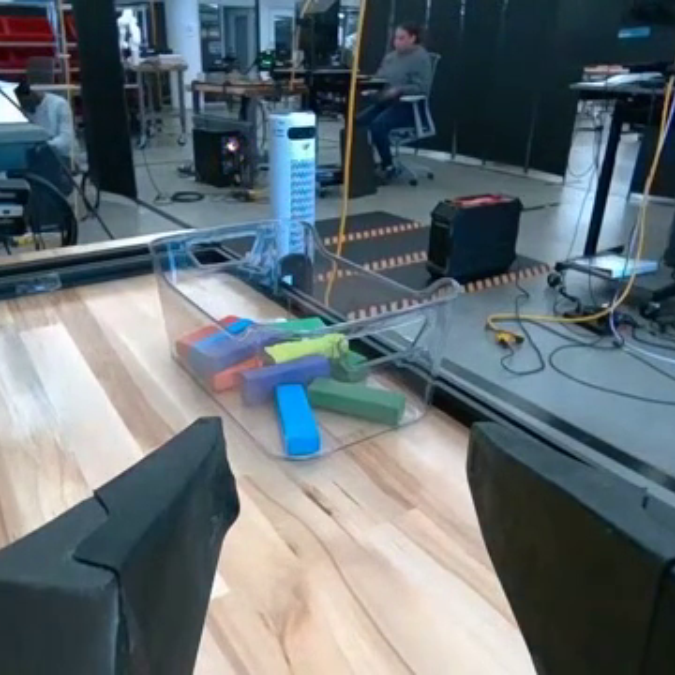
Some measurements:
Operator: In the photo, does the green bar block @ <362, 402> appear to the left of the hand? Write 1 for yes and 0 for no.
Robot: 0
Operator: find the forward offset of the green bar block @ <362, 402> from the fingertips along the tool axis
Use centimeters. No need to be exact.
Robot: 34
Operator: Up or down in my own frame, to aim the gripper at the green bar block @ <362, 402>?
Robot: down
